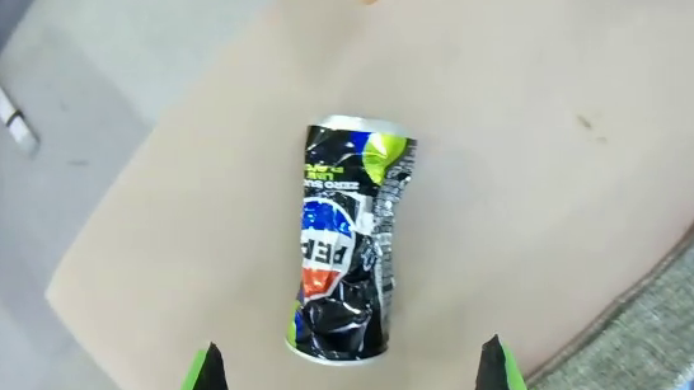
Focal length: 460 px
Judging from the image, the crushed black can is about 10.8cm long.
The distance from the camera to the crushed black can is 19.3cm.
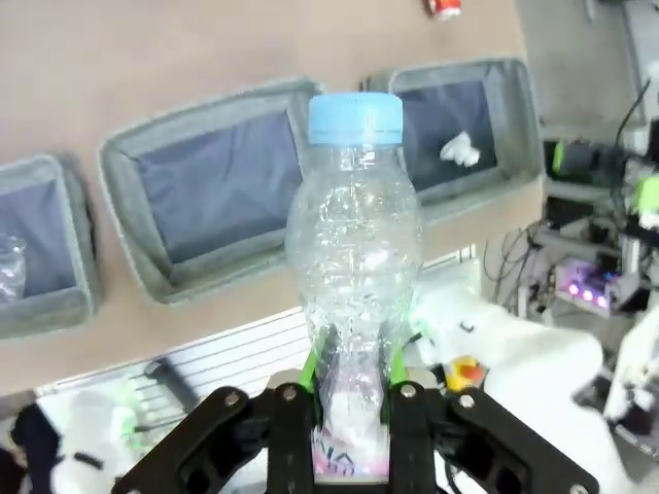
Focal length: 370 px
Judging from the image, the blue cap is about 2.7cm long.
The distance from the camera to the bottle @ <353, 228> is 9.8cm.
